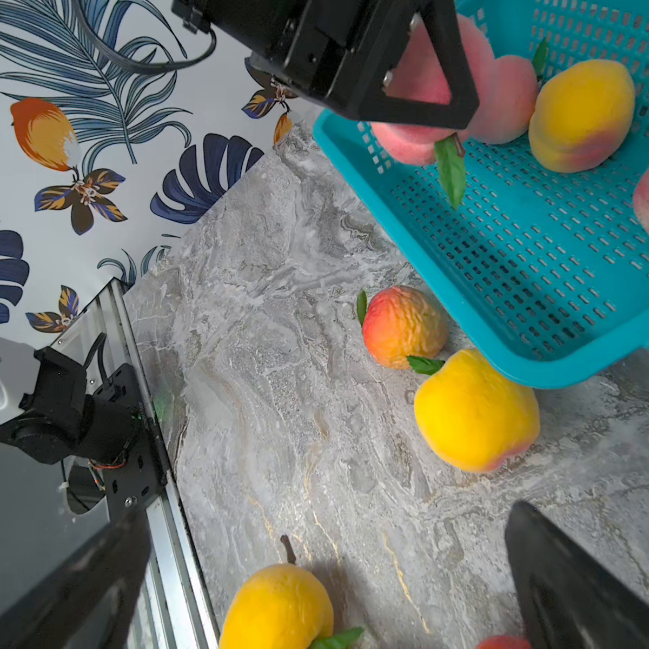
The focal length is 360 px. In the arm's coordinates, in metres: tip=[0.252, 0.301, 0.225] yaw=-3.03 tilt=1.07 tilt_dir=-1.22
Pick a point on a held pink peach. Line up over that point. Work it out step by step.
Held pink peach: at (410, 145)
Spot straight below the gripper: (451, 550)
Offset right in the picture: about 0.032 m, after correcting for the viewing angle (in raw pixels, the point is left of the landing spot)
Offset up in the picture: about 0.193 m
Picture right, in the arm's axes = (cos(yaw), sin(yaw)) = (cos(-3.03), sin(-3.03)) = (-0.994, -0.111)
Picture up, in the arm's axes = (-sin(yaw), cos(yaw)) = (0.111, -0.994)
Move = offset right * picture right + offset up * picture up = 0.032 * (-0.994, -0.111) + 0.193 * (0.111, -0.994) = (-0.010, -0.195) m
Target = tip + move = (0.252, 0.301) + (-0.010, -0.195) = (0.242, 0.106) m
Length of the move = sqrt((-0.010)^2 + (-0.195)^2) = 0.195 m
Lined up already (within 0.02 m)? 0.195 >= 0.02, so no
